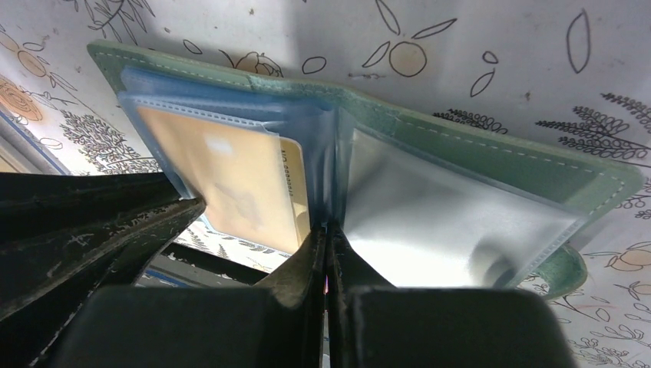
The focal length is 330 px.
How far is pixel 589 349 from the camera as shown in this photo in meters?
0.159

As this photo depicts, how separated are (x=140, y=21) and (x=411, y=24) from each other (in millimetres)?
81

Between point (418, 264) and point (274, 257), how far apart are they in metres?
0.099

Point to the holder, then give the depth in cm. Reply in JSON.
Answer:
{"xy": [476, 146], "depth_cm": 8.8}

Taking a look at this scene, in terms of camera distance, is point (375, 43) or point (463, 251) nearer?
point (375, 43)

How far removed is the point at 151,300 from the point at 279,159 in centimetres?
7.6

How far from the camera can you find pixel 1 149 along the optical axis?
0.186 meters

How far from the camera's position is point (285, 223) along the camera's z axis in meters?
0.136

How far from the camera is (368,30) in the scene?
7.9 cm

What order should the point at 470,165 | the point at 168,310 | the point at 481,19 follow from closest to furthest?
the point at 168,310
the point at 481,19
the point at 470,165

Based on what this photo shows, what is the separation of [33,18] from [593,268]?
0.214 m

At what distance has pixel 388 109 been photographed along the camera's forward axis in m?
0.090

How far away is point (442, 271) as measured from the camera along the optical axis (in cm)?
12.7

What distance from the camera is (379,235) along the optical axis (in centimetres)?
12.8

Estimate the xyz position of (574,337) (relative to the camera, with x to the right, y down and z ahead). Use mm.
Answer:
(117, 71, 156)

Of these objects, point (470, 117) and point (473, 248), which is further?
point (473, 248)

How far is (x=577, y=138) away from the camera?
8.2 centimetres

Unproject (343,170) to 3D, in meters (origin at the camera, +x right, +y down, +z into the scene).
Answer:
(0.005, -0.006, 0.109)
